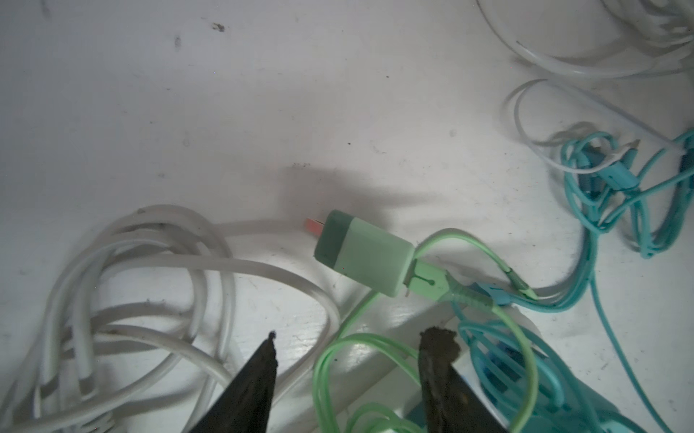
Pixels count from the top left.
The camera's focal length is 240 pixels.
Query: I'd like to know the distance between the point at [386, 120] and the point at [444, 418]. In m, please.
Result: 0.142 m.
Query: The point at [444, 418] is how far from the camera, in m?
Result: 0.073 m.
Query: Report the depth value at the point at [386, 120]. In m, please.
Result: 0.159 m.
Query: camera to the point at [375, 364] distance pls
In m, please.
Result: 0.168 m.
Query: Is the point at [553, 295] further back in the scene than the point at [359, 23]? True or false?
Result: True.
